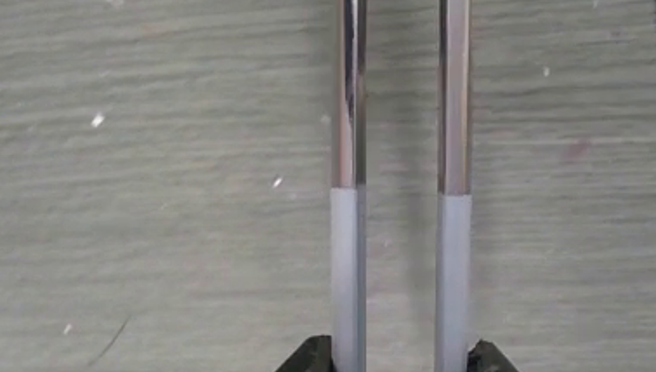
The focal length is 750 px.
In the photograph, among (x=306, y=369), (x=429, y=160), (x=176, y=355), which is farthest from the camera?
(x=176, y=355)

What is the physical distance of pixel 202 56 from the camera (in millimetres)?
195

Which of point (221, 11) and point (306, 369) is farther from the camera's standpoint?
point (221, 11)

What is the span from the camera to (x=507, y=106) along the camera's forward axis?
0.186 m

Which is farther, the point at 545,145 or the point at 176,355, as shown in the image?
the point at 176,355

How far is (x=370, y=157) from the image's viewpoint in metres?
0.200

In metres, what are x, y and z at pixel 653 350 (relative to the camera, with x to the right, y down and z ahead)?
(0.098, 0.049, 0.213)

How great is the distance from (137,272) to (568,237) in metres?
0.127

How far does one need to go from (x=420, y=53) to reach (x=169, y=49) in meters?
0.063

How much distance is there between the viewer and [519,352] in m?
0.221

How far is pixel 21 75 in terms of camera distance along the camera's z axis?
0.207 m

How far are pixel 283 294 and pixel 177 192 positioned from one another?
0.141ft

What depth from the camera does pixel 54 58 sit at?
8.00 inches

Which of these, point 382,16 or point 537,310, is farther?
point 537,310

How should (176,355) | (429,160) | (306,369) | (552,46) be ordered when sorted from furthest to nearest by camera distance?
(176,355), (429,160), (552,46), (306,369)

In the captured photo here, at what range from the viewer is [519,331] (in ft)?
0.714

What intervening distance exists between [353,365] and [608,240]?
3.82 inches

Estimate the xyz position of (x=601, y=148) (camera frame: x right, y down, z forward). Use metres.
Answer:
(0.070, -0.010, 0.187)

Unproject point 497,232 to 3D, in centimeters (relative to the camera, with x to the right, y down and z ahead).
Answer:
(4.7, 1.3, 20.4)

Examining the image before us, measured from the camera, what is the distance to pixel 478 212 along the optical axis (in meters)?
0.202

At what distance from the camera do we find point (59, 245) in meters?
0.232

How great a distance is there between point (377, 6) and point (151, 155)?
75 millimetres

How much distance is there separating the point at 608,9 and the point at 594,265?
7.1 cm
